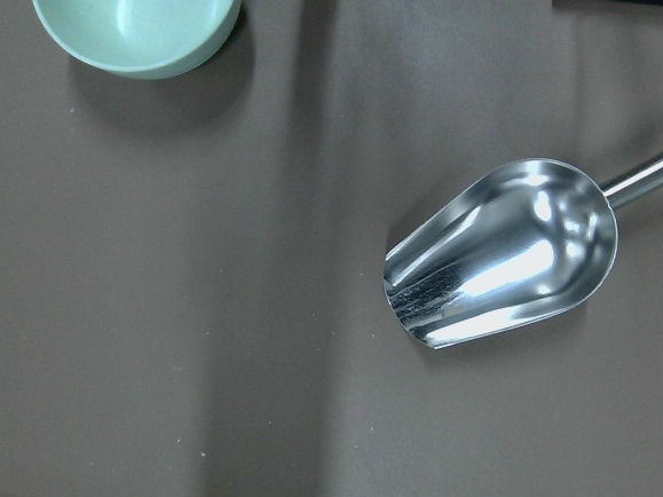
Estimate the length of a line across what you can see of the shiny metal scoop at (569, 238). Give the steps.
True span ≈ 9.0 cm
Endpoints: (543, 158), (589, 297)
Apparent span = √((589 - 543)² + (297 - 158)²) = 146 px
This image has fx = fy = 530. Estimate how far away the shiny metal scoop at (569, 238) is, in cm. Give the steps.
Distance = focal length × true span / apparent span = 530 × 9.0 / 146 = 32.7 cm
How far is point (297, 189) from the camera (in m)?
0.370
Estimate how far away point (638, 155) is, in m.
0.361
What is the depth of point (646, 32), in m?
0.364
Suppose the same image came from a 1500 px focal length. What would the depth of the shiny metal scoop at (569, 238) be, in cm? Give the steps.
Distance = focal length × true span / apparent span = 1500 × 9.0 / 146 = 92.5 cm
